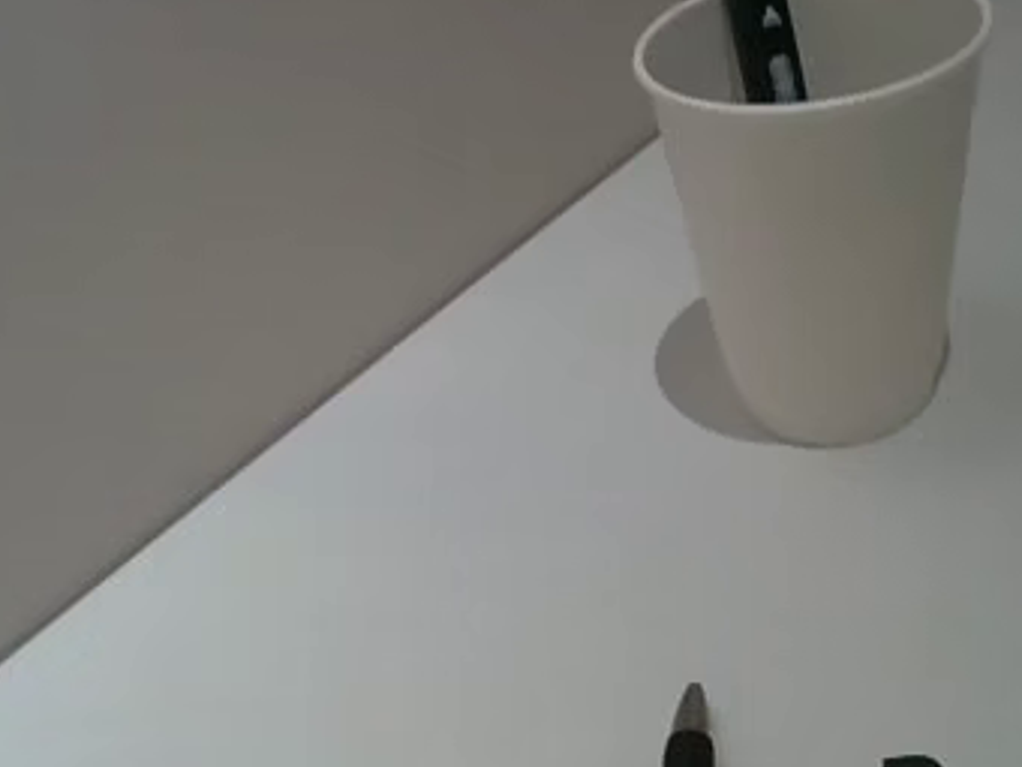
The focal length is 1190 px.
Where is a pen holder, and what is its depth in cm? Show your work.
Position in the image: (822, 200)
Endpoints: (692, 245), (965, 162)
Apparent size = sqrt((965 - 692)^2 + (245 - 162)^2) = 285 px
True size: about 7.2 cm
Depth = focal length * true size / apparent size = 1190 * 7.2 / 285 = 30.1 cm
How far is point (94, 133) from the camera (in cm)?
31.6
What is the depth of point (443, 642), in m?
0.311
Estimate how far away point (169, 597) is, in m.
0.338
